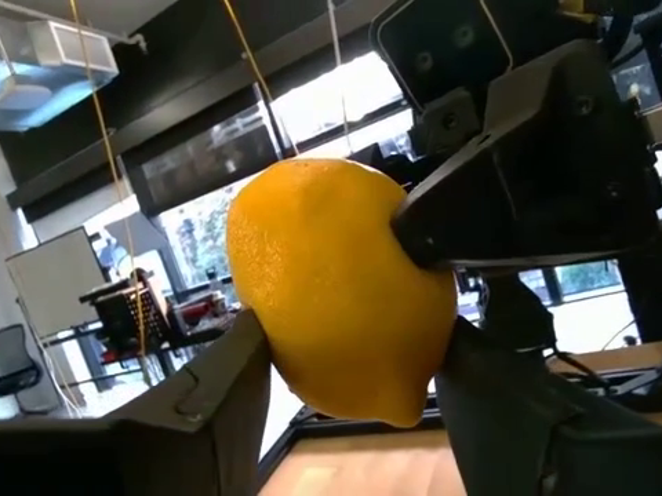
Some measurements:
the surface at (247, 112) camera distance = 348.3 centimeters
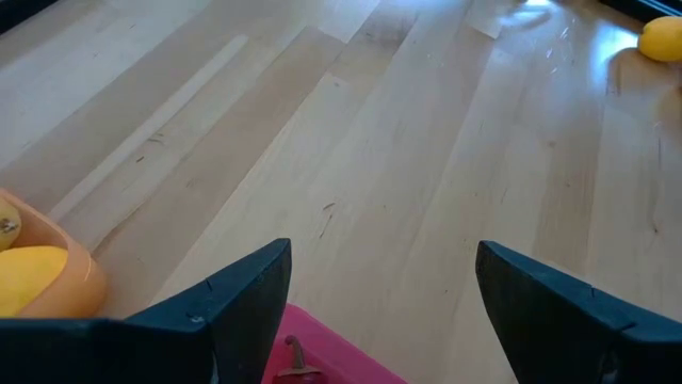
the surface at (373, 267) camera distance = 25.7 centimeters
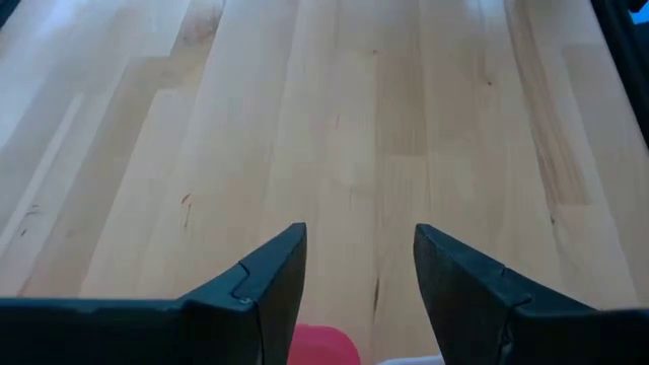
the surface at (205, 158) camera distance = 30.9 centimeters
